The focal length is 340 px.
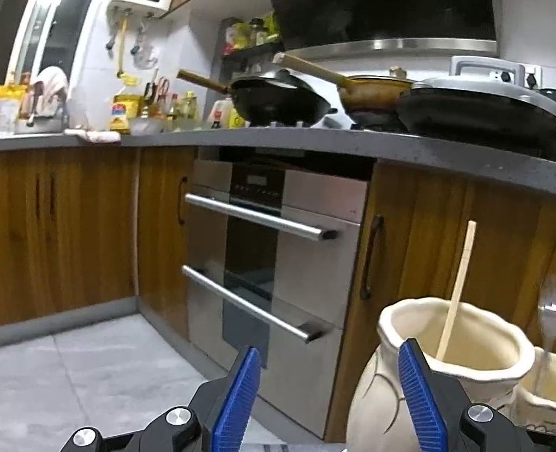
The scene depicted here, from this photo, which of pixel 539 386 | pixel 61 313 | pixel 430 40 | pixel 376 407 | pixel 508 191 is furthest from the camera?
pixel 61 313

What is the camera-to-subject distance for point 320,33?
1.190 meters

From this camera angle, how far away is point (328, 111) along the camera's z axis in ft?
3.710

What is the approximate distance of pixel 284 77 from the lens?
106.0 centimetres

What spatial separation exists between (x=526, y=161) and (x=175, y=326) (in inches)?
45.80

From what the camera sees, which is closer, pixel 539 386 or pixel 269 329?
pixel 539 386

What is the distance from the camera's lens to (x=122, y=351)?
1.123 meters

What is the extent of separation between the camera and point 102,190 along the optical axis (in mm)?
1211

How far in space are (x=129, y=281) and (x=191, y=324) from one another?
0.491 meters

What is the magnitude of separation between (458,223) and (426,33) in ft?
2.662

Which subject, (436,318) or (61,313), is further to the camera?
(61,313)

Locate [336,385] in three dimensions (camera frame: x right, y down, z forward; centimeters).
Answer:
(11.6, 33.0, 63.6)

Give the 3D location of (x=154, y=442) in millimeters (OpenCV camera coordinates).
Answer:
(-32, 49, 64)

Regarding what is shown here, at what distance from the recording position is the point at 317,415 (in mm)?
685

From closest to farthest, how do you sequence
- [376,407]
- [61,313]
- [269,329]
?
[376,407] → [269,329] → [61,313]

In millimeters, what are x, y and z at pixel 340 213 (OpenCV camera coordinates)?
(114, -23, 610)

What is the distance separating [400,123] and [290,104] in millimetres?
455

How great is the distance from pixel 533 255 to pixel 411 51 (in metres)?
0.939

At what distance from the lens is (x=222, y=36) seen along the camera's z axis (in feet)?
5.519

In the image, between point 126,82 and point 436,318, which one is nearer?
point 436,318

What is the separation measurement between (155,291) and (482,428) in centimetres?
132.2

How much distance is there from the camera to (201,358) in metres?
1.053

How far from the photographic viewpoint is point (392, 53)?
3.519 feet
